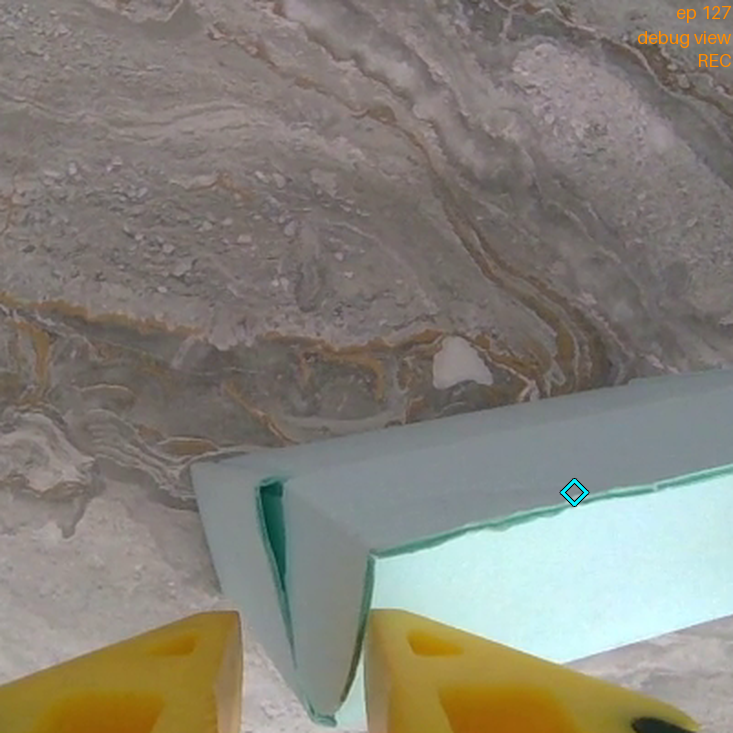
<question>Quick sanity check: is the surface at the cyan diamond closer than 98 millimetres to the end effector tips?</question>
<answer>yes</answer>
